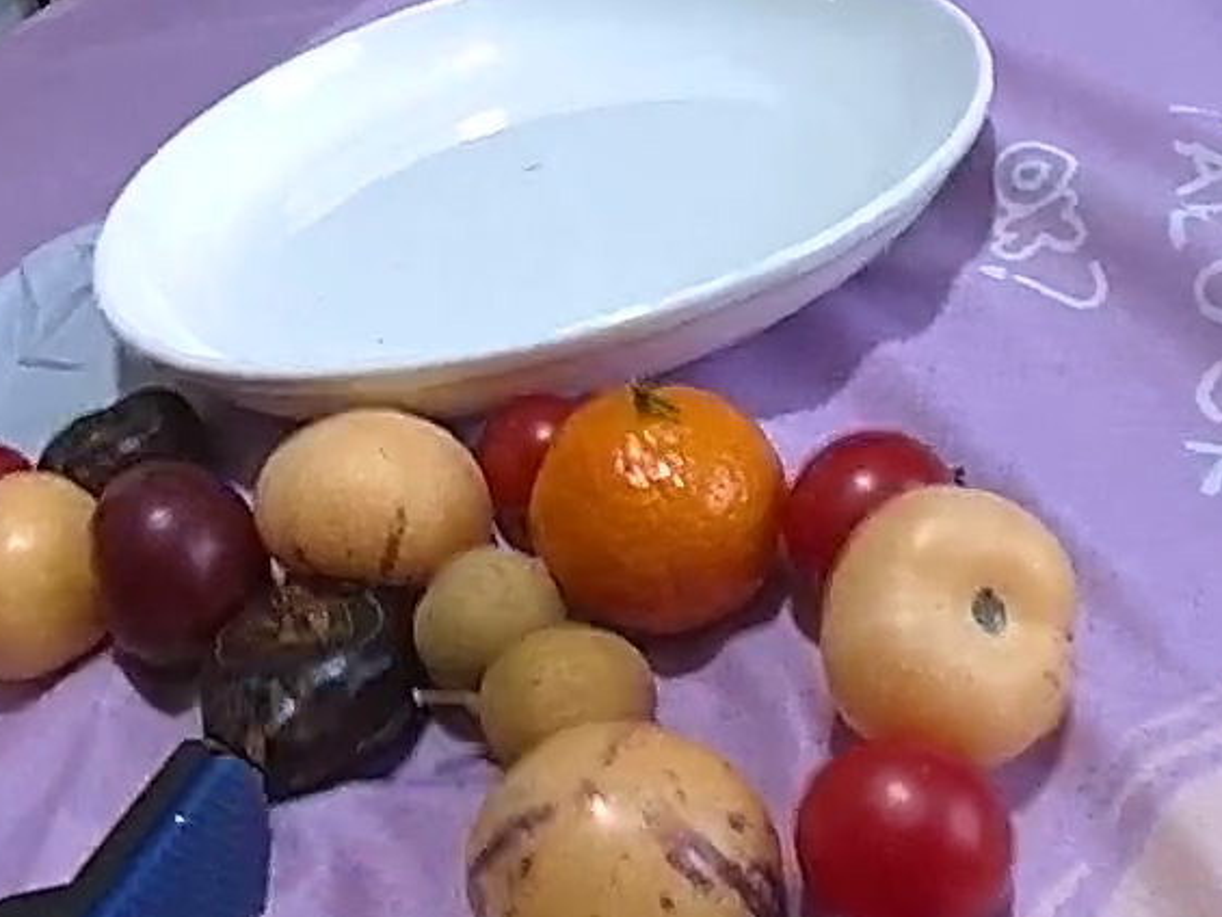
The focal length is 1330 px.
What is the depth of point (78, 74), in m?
0.615
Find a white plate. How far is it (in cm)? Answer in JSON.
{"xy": [587, 174], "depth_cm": 39.0}
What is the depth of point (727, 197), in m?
0.367
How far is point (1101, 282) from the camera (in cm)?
31.2
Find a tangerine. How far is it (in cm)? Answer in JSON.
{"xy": [658, 496], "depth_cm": 22.7}
